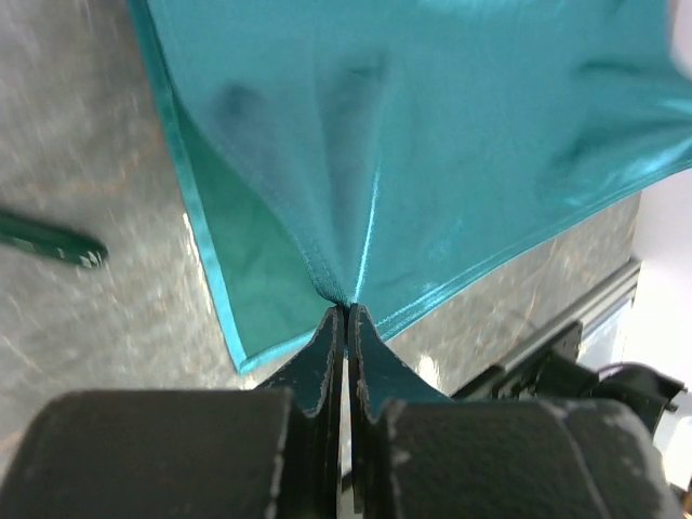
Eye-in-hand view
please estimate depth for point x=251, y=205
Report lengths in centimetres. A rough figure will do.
25 cm
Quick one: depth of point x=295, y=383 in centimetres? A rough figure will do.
8 cm
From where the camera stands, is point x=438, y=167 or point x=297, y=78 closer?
point x=297, y=78
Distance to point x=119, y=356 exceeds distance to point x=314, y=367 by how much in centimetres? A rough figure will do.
14 cm
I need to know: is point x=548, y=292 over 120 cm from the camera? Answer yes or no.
no
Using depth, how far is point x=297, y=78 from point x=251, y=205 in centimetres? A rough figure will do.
8 cm
